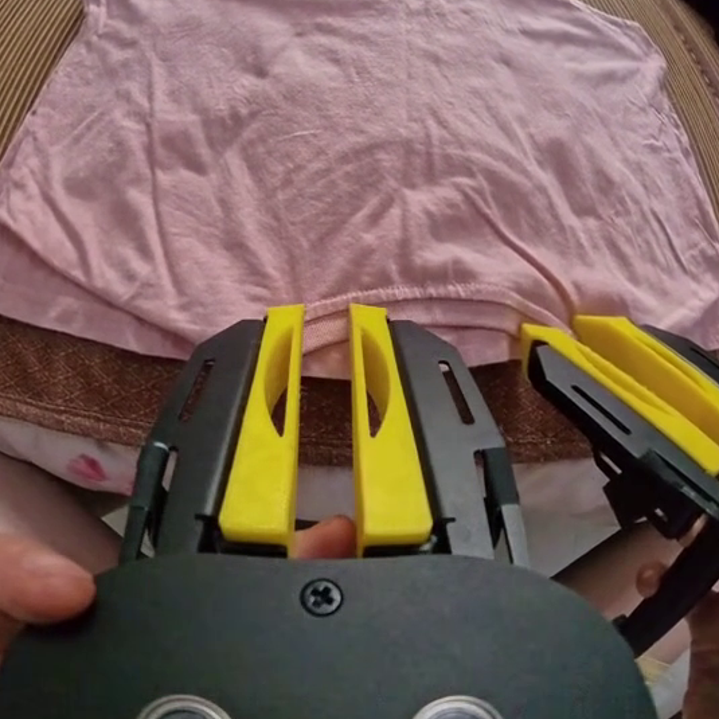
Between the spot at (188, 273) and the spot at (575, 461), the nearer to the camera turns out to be the spot at (188, 273).
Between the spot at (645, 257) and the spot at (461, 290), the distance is 0.292 metres.
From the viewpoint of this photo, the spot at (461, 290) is 0.383 metres away.
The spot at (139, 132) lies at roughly 0.334 metres from the camera.
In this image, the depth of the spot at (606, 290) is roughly 0.402 metres.
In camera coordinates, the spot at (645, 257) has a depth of 0.419 metres.
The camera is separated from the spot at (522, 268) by 0.393 metres.
